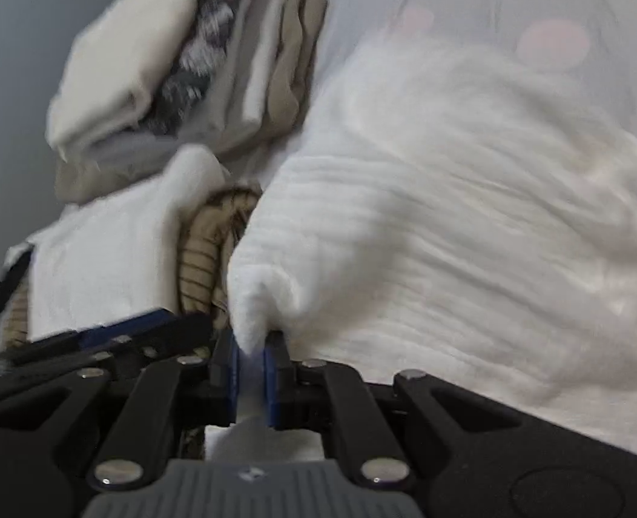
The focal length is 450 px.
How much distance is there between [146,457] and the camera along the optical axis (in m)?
0.059

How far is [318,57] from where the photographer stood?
49.8 cm

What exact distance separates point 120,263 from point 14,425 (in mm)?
288

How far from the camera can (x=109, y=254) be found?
13.68 inches

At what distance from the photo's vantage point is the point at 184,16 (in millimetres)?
414

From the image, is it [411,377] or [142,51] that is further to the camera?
[142,51]

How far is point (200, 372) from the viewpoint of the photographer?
9.9 cm

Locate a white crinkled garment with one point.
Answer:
(454, 212)

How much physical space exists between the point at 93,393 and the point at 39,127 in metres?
1.583

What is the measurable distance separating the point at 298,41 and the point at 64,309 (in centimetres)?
37.3

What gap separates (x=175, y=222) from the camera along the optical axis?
33.2 cm

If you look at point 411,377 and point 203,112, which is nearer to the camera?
point 411,377

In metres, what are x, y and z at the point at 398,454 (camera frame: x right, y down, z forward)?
(0.013, 0.030, 0.065)

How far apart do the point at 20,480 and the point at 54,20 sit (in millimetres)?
1719

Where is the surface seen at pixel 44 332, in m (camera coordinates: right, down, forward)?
(-0.257, 0.074, 0.371)

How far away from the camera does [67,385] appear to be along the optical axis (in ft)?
0.251

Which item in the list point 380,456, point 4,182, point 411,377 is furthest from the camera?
point 4,182

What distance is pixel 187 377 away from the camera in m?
0.095
